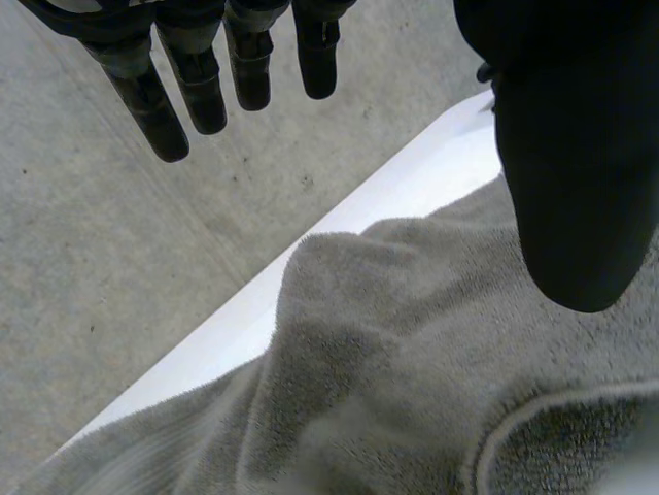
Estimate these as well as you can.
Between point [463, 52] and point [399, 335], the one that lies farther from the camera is point [463, 52].
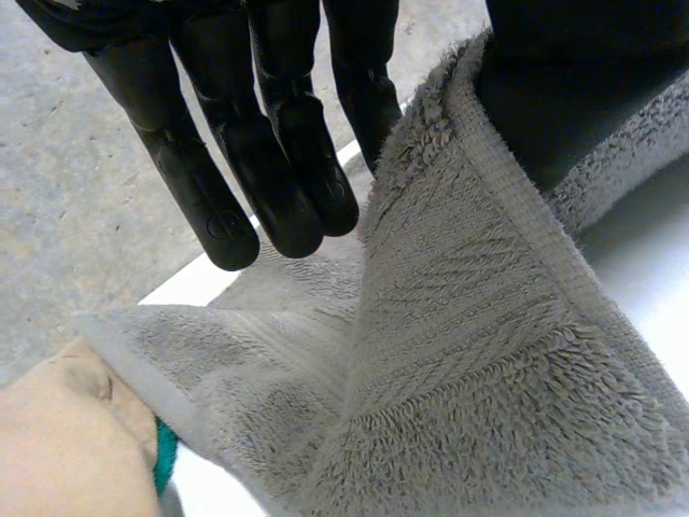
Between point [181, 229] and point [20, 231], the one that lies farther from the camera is point [181, 229].
